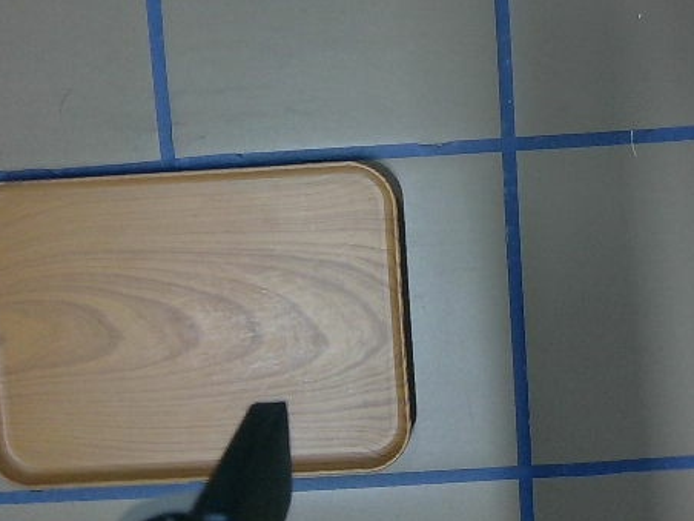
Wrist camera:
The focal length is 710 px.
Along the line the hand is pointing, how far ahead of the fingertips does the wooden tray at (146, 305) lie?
Approx. 34.6 cm.

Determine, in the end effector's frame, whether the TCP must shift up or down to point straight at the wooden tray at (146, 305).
Shift down.

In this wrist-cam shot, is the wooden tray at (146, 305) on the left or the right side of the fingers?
Confirmed: left.

